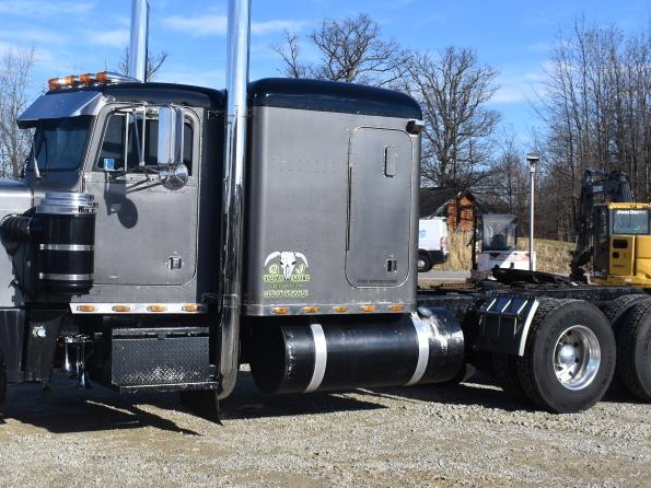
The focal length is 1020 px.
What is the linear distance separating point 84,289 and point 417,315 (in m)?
3.21

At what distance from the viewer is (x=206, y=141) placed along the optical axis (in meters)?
7.99

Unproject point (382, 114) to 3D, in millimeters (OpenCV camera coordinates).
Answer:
(476, -1094, 8644)

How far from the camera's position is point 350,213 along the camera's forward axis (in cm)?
847

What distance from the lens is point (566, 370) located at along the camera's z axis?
391 inches

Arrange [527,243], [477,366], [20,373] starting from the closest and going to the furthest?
1. [20,373]
2. [477,366]
3. [527,243]

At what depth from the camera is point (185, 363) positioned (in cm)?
775

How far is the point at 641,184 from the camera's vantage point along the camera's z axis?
1991 inches

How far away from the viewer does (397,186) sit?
872cm

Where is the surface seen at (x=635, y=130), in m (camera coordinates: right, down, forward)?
(15.17, -5.58, 51.40)

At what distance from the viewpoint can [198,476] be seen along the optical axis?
22.8ft

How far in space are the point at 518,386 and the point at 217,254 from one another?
11.4 ft

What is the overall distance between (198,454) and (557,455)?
2.76 metres

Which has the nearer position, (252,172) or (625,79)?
(252,172)

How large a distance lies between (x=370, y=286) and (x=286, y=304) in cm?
83

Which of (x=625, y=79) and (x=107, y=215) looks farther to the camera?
(x=625, y=79)

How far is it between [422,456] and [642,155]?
1817 inches

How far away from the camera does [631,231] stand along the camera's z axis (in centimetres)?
2331

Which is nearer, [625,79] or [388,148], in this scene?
[388,148]

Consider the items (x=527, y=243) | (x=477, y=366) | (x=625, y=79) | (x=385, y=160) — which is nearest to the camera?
(x=385, y=160)

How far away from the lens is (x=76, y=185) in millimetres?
7485

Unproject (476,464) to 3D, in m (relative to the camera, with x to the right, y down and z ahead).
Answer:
(1.10, 1.62, 7.60)

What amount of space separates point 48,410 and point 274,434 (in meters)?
2.12
